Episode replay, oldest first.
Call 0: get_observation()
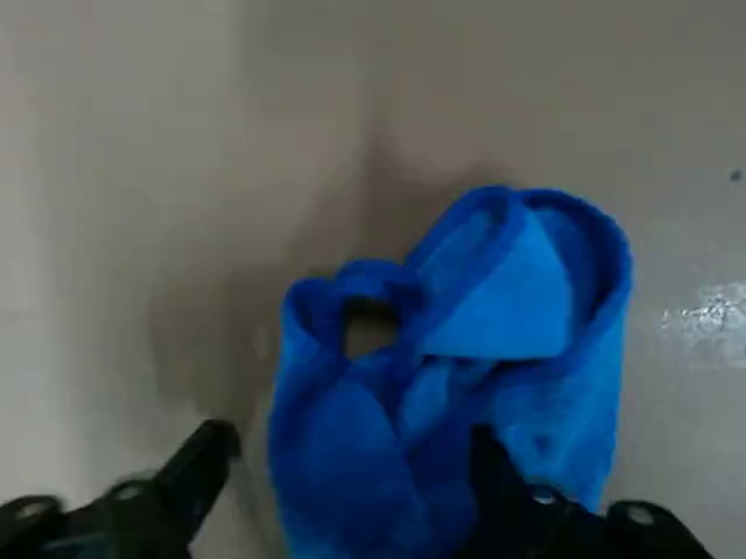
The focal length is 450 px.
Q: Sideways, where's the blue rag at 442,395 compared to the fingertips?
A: Looks like 2.7 centimeters right.
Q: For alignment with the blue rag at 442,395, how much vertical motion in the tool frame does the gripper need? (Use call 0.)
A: About 2.6 centimeters up.
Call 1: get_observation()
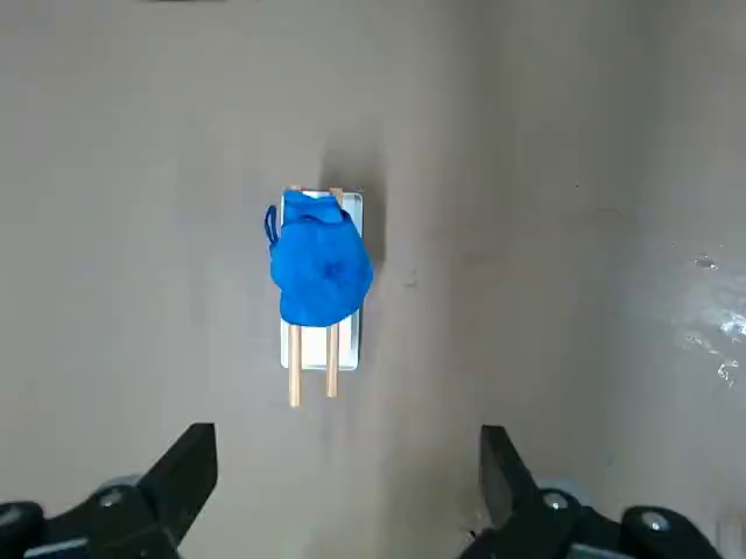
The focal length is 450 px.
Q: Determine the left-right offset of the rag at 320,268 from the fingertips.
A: 5.1 centimeters left to line up with the rag at 320,268.
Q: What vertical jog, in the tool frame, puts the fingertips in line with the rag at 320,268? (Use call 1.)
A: You need 3.0 centimeters up.
